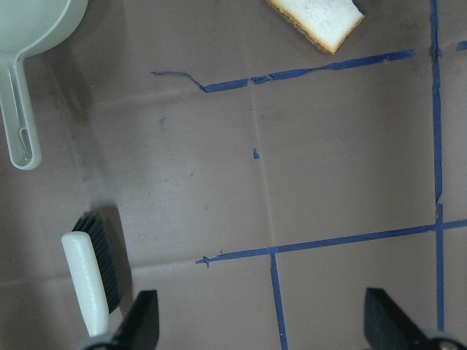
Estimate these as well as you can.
1. If someone slid the bread over to the brush handle at pixel x=76, y=243, would it travel up or down in the frame?
down
2. Which way across the photo must the bread be dragged so that it reaches the dustpan handle at pixel x=15, y=102? Answer right or left.
left
3. With the bread as the reference, is the brush handle at pixel x=76, y=243 to its left or right in the image?
left
4. In the photo, which way is away from the dustpan handle at pixel x=15, y=102 for the gripper, vertically speaking?
down
5. Is 30 cm forward too short, in the sense that the gripper's fingertips would stop short of the dustpan handle at pixel x=15, y=102?
No.
